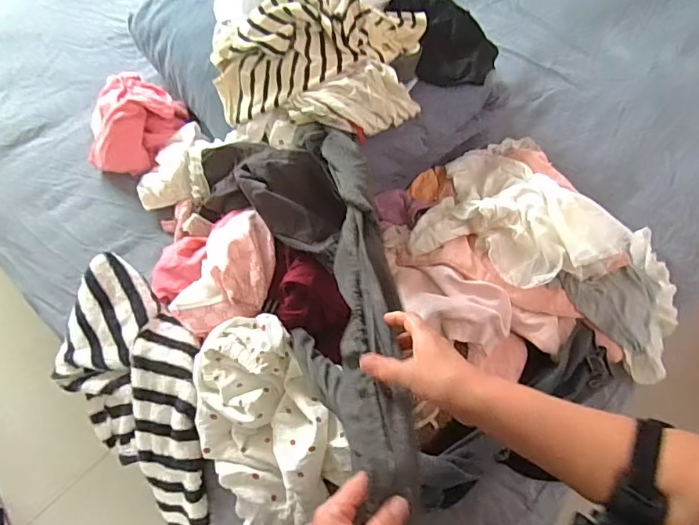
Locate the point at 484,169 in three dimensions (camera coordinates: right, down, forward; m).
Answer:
(0.287, -0.195, 1.003)

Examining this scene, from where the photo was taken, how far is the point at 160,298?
3.101 ft

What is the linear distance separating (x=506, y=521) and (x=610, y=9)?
1322 mm

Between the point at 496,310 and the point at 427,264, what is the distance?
15.1cm

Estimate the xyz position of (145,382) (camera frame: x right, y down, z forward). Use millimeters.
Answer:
(-336, 200, 846)

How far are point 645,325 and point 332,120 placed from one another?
69.6 centimetres

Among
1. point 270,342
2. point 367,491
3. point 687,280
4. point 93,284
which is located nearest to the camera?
point 367,491

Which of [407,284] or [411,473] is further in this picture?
[407,284]

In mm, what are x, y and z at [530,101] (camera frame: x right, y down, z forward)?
(450, -398, 1172)

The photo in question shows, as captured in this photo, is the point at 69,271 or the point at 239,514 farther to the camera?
the point at 69,271

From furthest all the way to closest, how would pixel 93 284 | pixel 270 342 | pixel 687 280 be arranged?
pixel 687 280 > pixel 93 284 > pixel 270 342

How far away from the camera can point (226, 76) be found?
95.2 centimetres

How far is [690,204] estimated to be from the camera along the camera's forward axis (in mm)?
1045

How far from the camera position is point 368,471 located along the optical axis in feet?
1.377

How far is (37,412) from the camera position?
1.460m

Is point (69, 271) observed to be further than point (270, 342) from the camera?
Yes

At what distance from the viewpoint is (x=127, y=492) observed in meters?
1.462

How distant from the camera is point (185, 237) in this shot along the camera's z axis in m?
0.982

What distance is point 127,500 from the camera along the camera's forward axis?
1461 millimetres

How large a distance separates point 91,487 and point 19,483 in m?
0.173

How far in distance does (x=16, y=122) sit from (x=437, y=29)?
985 mm

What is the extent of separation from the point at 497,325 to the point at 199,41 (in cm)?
84.8

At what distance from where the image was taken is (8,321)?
5.135 ft
